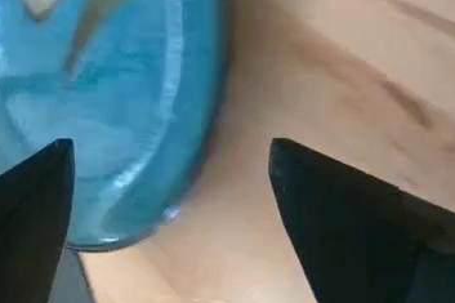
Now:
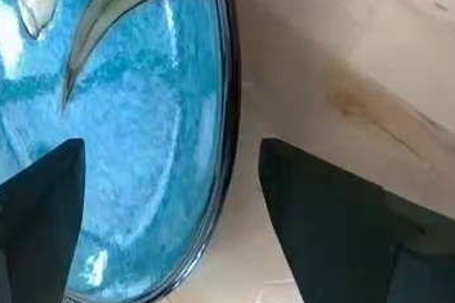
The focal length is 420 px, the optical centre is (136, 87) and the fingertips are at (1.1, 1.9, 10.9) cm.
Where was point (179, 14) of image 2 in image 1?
out of view
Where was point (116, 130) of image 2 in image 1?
[113, 112]
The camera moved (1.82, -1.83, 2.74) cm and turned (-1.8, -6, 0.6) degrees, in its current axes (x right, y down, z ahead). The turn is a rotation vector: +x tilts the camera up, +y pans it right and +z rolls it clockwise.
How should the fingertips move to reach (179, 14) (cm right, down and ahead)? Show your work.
Match in image 1: out of view, so can't triangulate
Depth ≈ 11.4 cm
Right of the camera = (x − centre x) × depth / focal length = (179 − 136) × 11.4 / 420 = 1.2 cm
Down from the camera = (y − centre y) × depth / focal length = (14 − 87) × 11.4 / 420 = -2.0 cm
From the fingertips = (right, down, depth) − fingertips = (1.2, -2.0, 11.4) − (1.1, 1.9, 10.9) = (0.1, -3.9, 0.5) cm
Is that point where the fingertips would close? no
